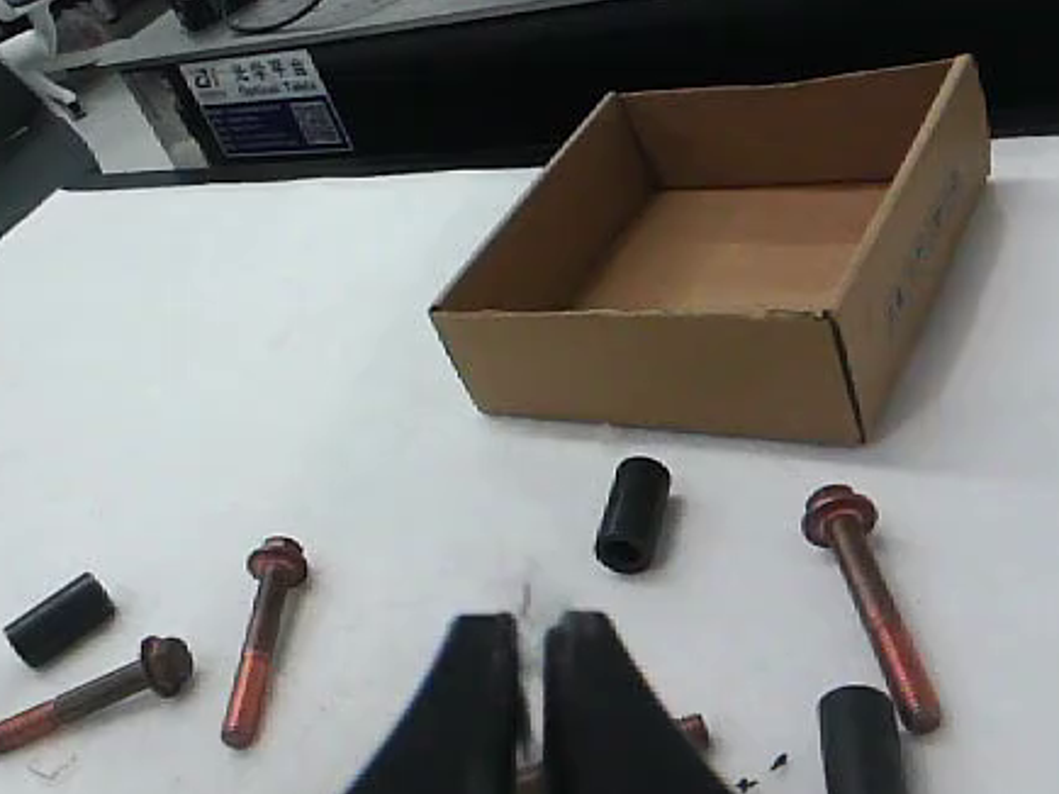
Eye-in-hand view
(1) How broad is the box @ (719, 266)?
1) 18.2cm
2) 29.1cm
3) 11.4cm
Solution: 1
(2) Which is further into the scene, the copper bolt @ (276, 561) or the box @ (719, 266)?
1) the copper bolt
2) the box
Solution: 2
